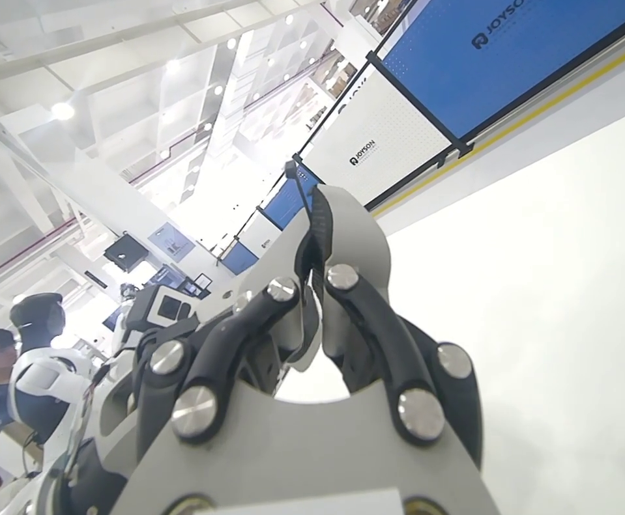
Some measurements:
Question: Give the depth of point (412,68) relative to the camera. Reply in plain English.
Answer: Approximately 1.98 m.

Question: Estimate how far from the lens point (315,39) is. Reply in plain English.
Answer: Point (315,39) sits about 7.49 m away.

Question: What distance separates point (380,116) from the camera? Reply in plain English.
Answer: Roughly 2.35 m from the viewpoint.

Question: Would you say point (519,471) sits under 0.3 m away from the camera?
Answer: yes

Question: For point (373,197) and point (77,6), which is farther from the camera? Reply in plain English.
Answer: Point (77,6), it's more distant.

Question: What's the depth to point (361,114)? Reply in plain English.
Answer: Its depth is about 2.42 m.

